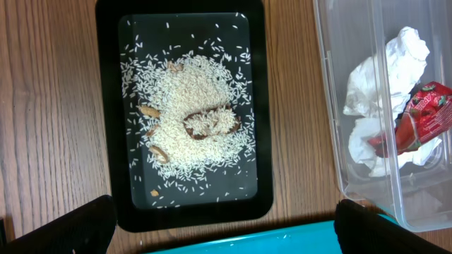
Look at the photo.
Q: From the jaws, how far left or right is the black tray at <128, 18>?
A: It comes to 12.3 cm left.
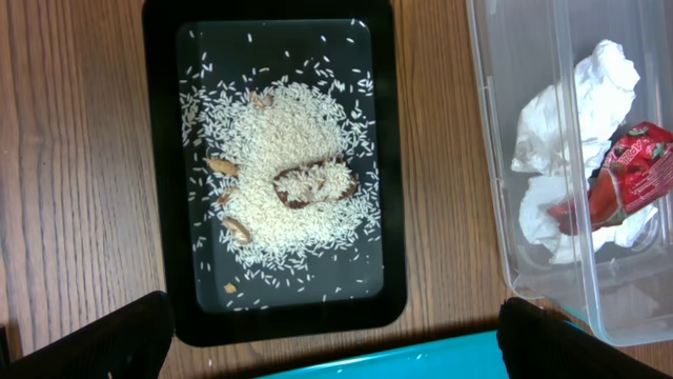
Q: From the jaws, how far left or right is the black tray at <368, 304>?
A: It comes to 2.8 cm right.
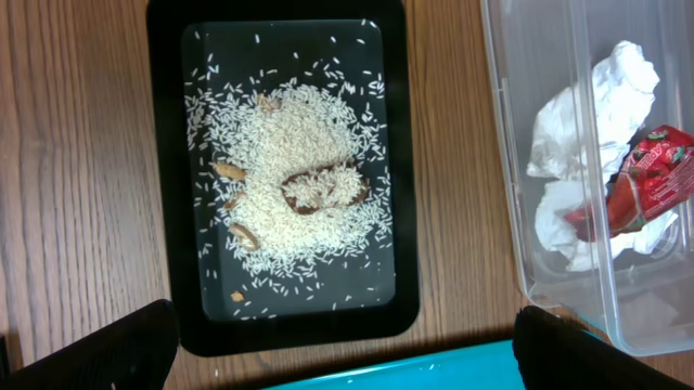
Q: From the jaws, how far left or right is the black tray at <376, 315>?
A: It comes to 2.5 cm right.
